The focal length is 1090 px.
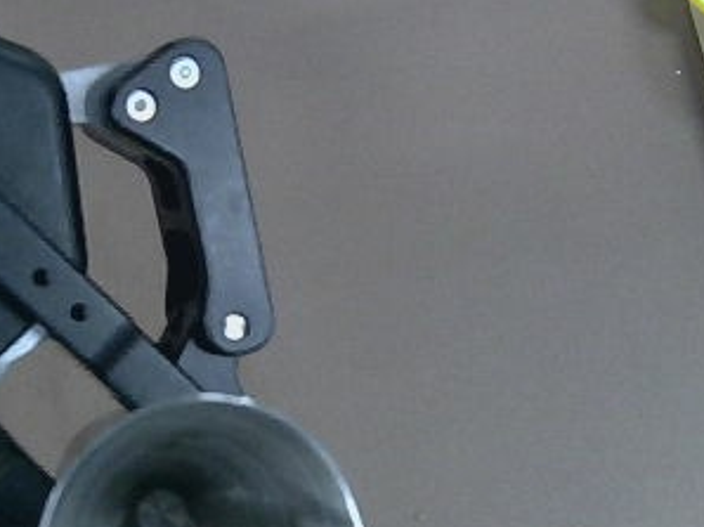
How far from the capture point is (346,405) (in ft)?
1.30

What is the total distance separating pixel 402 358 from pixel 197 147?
23.0 centimetres

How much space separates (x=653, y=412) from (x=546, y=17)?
0.520 ft

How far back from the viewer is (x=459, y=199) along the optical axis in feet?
1.38

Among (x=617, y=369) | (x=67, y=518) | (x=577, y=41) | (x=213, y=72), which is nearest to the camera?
(x=67, y=518)

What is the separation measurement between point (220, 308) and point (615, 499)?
0.864ft

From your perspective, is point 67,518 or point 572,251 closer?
point 67,518

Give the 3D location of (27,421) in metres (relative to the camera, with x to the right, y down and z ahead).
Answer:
(-0.113, 0.055, 0.370)

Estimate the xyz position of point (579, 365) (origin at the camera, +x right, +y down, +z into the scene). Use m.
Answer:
(0.084, 0.038, 0.417)

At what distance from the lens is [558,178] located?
0.43 m

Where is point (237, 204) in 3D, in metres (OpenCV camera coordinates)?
(-0.020, -0.010, 0.188)

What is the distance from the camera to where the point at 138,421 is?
0.16 m

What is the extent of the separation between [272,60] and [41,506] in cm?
27.4

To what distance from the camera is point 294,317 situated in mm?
398

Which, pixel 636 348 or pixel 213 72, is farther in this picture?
pixel 636 348

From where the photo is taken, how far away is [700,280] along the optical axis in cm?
43.5

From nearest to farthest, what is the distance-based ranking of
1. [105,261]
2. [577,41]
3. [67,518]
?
[67,518]
[105,261]
[577,41]

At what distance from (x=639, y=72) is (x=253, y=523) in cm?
31.7

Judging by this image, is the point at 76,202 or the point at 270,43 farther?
the point at 270,43

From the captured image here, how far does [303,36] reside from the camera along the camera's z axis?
42.4 centimetres

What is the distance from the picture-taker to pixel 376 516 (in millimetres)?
389

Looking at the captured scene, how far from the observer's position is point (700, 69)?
45.5cm

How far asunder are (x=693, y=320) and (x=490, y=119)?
108 mm
